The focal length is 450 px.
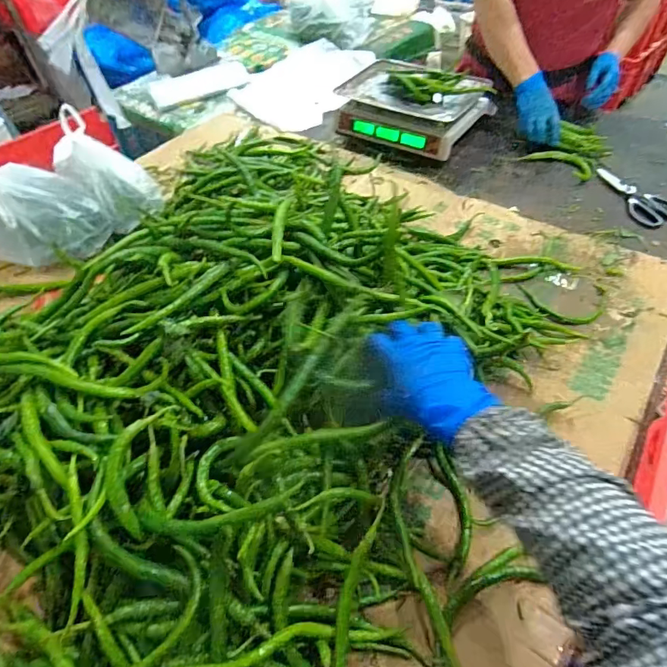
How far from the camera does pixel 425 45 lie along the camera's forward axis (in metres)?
1.652

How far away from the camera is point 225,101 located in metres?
1.314

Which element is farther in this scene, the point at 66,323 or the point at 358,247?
the point at 358,247

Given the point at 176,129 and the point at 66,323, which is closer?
the point at 66,323

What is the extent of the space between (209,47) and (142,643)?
1.598 m

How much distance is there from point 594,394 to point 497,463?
1.167ft

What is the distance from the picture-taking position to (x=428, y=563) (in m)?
0.500

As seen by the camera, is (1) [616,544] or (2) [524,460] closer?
(1) [616,544]

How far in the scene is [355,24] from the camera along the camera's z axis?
1491 mm

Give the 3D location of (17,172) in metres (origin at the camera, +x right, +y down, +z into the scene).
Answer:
(-0.596, -0.306, 0.858)

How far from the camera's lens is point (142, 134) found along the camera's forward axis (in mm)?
1388

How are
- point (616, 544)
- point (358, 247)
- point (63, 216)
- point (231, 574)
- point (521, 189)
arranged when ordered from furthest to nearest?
1. point (521, 189)
2. point (63, 216)
3. point (358, 247)
4. point (231, 574)
5. point (616, 544)

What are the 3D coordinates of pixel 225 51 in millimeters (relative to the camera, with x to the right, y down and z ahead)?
(-375, -988, 1544)

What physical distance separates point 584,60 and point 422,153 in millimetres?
539

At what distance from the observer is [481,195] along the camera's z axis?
94.5 centimetres

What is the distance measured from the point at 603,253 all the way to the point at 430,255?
342 mm

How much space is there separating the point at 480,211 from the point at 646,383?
0.435 meters

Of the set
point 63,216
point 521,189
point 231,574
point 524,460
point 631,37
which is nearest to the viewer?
point 524,460

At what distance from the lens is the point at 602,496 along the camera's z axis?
0.320 m

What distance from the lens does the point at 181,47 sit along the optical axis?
139.4cm

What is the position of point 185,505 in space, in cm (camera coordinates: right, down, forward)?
(-15.2, 17.7, 47.4)

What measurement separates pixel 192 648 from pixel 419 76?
1107 mm

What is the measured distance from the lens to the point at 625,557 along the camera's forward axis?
0.935 ft
